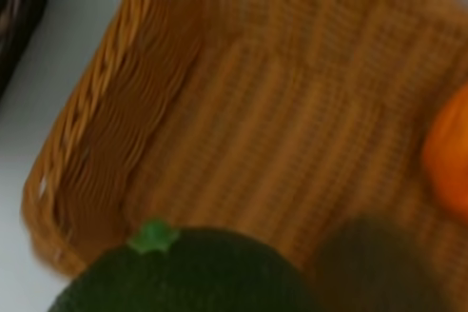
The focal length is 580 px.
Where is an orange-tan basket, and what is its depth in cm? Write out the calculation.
Position in the image: (269, 119)
Edges: (23, 214), (444, 214)
Span in pixels = 444 − 23 = 421 px
Real span ≈ 22.3 cm
Distance = focal length × real span / span in pixels = 580 × 22.3 / 421 = 30.7 cm
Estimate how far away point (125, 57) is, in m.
0.272
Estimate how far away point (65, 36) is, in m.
0.346
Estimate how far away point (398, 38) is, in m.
0.299
